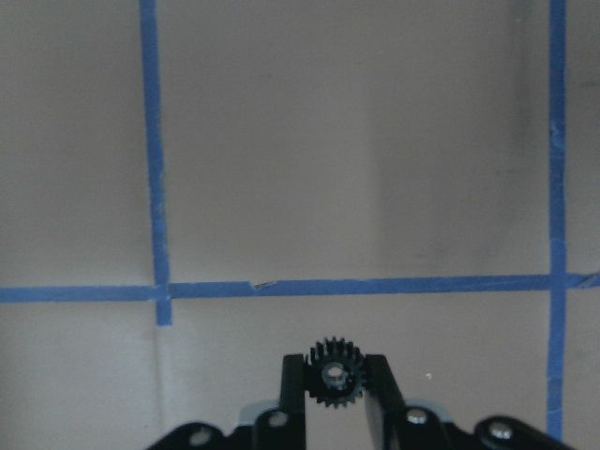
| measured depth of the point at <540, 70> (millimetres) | 261 |
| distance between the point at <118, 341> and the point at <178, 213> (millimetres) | 91 |
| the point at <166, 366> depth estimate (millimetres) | 277 |
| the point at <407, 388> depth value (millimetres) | 278 |
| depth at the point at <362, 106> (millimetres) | 263 |
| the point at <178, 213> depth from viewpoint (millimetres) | 269 |
